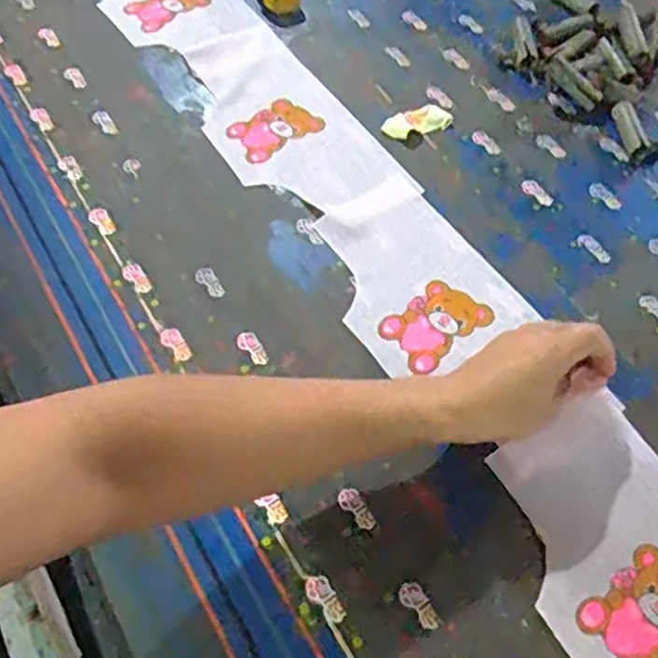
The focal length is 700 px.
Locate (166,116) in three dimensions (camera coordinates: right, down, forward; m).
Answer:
(-0.163, -0.213, 0.701)

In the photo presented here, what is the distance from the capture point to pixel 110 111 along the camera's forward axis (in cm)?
70.7

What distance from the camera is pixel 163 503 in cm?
39.1

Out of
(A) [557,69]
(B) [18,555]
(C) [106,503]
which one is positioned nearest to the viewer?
(B) [18,555]

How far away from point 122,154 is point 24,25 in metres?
0.244

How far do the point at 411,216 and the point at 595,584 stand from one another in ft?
1.102

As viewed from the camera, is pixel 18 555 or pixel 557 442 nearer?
pixel 18 555

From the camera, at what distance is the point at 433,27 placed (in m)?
0.768

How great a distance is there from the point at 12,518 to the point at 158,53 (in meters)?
0.577

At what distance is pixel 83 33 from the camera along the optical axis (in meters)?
0.777

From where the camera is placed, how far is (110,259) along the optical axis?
24.73 inches

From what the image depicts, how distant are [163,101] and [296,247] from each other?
23.0cm

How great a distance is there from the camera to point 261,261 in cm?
61.4

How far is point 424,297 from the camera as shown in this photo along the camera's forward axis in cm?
59.2

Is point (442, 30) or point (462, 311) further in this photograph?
point (442, 30)

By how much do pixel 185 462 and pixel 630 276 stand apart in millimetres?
416

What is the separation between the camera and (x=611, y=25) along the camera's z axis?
737 millimetres

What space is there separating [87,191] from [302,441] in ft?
1.226

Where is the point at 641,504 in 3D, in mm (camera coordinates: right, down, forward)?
(220, 123, 488)

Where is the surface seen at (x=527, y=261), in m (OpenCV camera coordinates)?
(0.175, -0.060, 0.610)

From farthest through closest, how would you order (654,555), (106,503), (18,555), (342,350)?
1. (342,350)
2. (654,555)
3. (106,503)
4. (18,555)

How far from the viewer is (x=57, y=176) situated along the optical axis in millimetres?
671

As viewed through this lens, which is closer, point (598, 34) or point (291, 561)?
point (291, 561)
